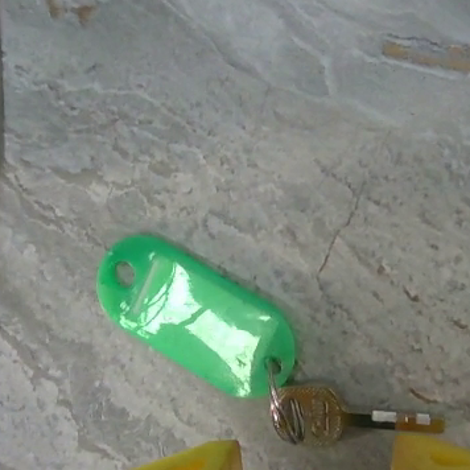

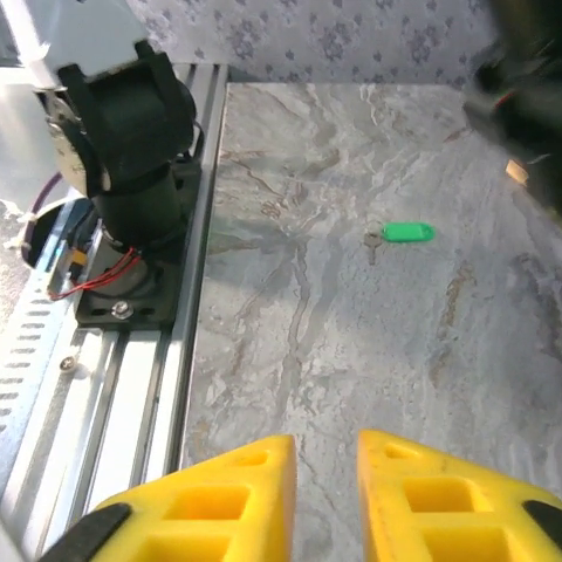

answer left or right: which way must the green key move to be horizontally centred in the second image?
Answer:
left
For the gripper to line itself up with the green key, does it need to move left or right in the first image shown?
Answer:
left
